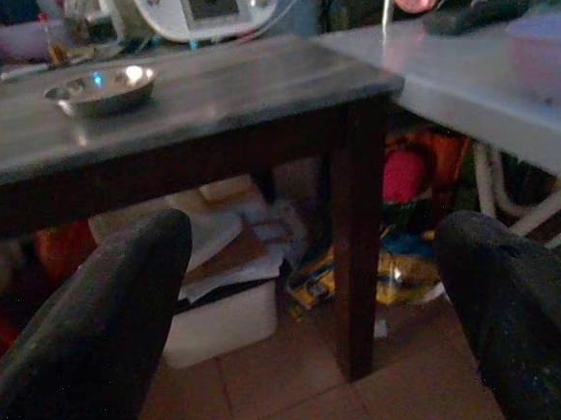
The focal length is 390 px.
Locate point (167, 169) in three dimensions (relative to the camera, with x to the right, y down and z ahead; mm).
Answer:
(-128, -46, 450)

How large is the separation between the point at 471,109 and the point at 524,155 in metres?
0.074

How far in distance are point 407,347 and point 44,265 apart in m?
0.890

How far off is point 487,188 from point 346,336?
0.395 metres

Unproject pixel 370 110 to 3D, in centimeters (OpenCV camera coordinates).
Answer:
(11.4, -12.6, 49.6)

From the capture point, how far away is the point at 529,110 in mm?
349

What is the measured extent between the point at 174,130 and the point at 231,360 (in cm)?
70.7

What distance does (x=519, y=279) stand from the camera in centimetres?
6.5

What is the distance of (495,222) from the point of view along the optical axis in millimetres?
85

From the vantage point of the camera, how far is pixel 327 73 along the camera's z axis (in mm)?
514

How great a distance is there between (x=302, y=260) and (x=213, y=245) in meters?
0.240

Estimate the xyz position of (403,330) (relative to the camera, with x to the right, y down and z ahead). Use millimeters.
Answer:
(310, 302, 981)

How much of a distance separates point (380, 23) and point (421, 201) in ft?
1.473

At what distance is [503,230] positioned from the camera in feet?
0.264

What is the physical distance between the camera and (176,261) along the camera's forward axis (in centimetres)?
9.2

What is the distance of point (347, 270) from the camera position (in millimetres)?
685

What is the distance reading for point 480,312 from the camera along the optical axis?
75mm

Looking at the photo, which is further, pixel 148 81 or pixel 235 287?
pixel 235 287

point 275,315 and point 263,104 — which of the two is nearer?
point 263,104

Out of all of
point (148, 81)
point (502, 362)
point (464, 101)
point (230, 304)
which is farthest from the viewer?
point (230, 304)

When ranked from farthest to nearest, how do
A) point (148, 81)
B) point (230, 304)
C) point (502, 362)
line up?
point (230, 304) → point (148, 81) → point (502, 362)

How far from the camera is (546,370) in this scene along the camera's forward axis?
0.058 metres

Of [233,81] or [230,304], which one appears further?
[230,304]
